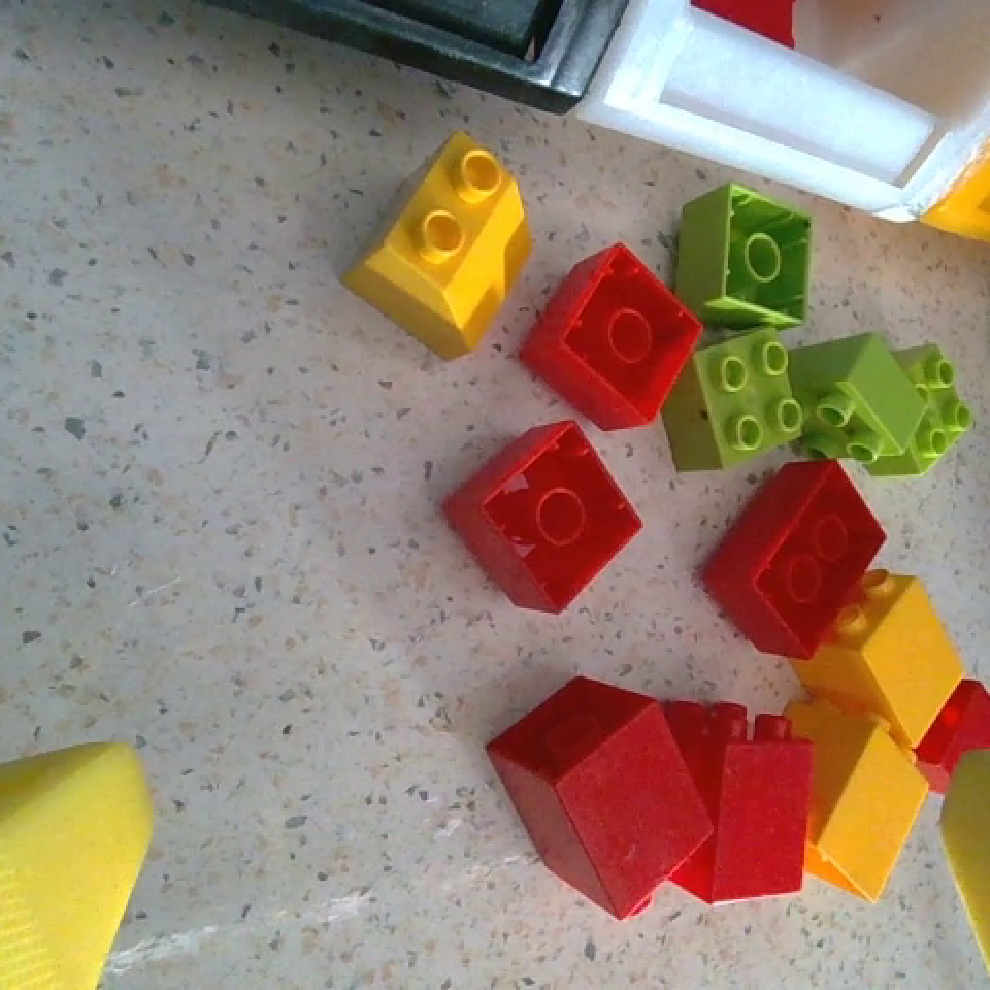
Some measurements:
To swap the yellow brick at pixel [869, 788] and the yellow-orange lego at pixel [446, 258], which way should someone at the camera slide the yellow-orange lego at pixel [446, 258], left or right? right
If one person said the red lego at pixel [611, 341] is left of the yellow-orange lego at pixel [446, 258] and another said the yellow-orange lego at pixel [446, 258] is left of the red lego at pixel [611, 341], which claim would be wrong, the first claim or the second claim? the first claim
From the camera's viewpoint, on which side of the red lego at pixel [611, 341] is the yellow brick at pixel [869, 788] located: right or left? right
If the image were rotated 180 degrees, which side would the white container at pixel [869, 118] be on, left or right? left
